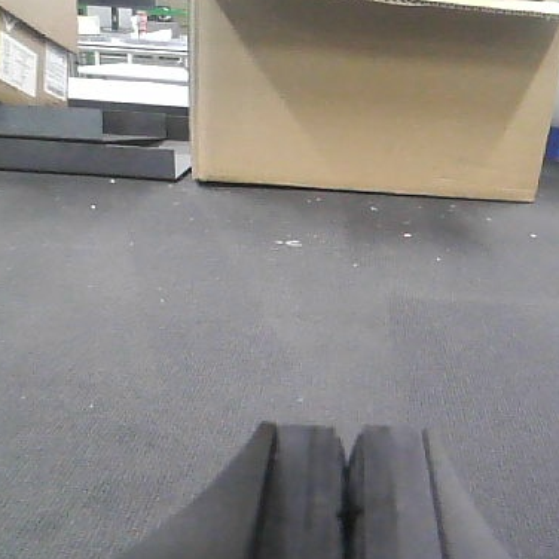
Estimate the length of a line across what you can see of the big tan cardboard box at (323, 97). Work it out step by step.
Real span ≈ 44.4 cm
Endpoints: (194, 97), (553, 97)
Apparent span = 553 - 194 = 359 px
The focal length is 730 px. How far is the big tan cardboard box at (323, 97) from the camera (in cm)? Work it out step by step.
Depth = focal length · real span / apparent span = 730 · 44.4 / 359 = 90.3 cm
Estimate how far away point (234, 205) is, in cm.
85.0
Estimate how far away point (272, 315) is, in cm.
55.8
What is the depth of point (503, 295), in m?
0.637
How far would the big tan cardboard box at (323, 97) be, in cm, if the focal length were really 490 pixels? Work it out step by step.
Depth = focal length · real span / apparent span = 490 · 44.4 / 359 = 60.6 cm
